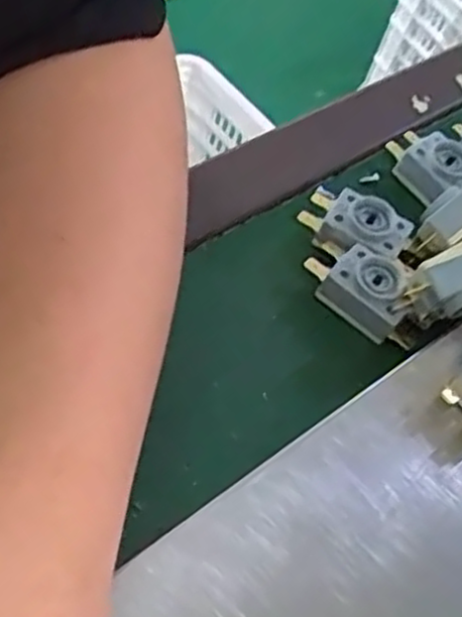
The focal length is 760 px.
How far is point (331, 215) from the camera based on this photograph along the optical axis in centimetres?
35.4

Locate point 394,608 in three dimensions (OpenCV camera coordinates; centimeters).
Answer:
(5.3, 9.7, 24.2)

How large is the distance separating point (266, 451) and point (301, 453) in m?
0.02

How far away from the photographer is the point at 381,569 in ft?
0.82

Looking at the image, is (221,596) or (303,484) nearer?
(221,596)

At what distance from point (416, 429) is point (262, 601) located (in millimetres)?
90

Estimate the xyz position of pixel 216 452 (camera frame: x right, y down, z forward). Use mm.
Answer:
(-5, 54, 280)

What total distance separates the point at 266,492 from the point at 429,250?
0.478ft

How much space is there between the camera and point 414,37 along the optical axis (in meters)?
1.60

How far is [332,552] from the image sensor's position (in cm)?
25.2

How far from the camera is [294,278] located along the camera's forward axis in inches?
13.70

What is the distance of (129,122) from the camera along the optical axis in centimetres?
27.3

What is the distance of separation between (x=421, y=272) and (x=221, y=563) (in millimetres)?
140

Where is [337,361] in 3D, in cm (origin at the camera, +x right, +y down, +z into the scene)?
(4.5, 2.3, 32.1)

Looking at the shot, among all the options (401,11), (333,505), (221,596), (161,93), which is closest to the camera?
(221,596)

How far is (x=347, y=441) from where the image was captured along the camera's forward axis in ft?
0.91

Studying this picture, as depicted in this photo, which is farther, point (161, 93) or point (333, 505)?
point (161, 93)

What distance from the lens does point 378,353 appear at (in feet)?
1.07

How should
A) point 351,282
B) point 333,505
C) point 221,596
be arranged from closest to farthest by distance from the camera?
point 221,596
point 333,505
point 351,282

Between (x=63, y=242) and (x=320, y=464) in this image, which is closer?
(x=63, y=242)

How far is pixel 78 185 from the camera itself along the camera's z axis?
0.25 metres

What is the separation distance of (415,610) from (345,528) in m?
0.03
